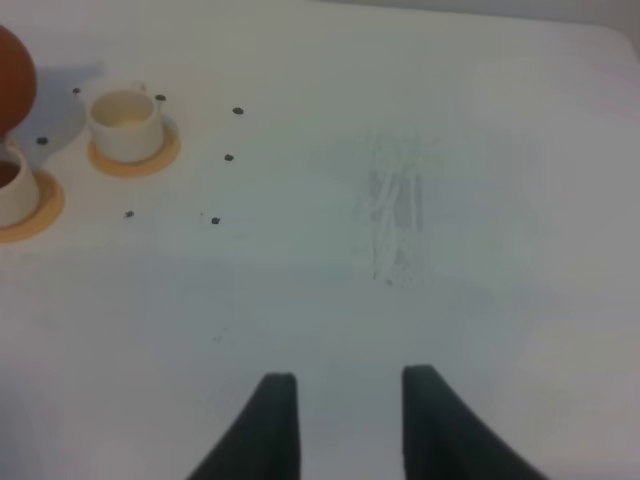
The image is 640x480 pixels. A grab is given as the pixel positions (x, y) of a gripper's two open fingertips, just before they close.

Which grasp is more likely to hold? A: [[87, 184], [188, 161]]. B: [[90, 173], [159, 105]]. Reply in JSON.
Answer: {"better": "B", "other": "slips"}

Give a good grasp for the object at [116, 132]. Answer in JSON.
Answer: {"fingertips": [[80, 148], [178, 129]]}

